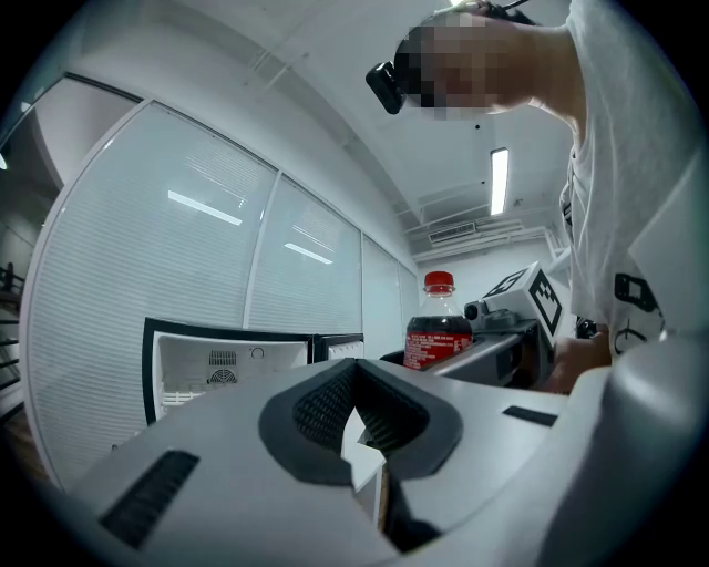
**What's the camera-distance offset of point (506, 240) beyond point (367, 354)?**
3ft

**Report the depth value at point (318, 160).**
5ft

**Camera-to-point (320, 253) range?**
4ft

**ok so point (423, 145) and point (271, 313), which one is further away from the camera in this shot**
point (423, 145)

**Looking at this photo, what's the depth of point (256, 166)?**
3ft

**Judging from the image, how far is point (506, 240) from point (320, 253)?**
11ft

